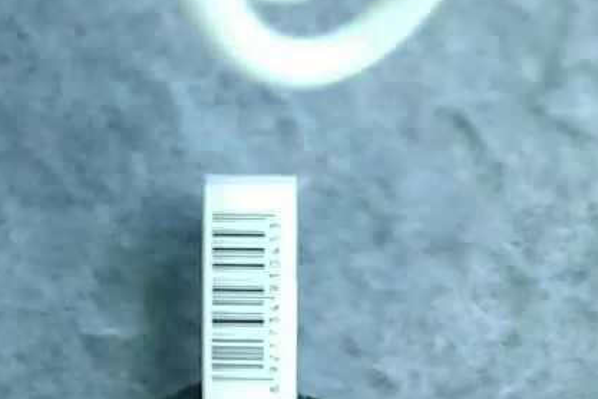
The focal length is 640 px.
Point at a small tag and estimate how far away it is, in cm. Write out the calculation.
Position in the image: (248, 210)
Opposite edges: (202, 334), (296, 334)
Apparent span = 296 − 202 = 94 px
Real span ≈ 1.6 cm
Distance from the camera = focal length × real span ÷ apparent span = 640 × 1.6 ÷ 94 = 10.9 cm
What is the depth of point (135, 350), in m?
0.130
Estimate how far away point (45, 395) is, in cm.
13.0
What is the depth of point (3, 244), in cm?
12.6
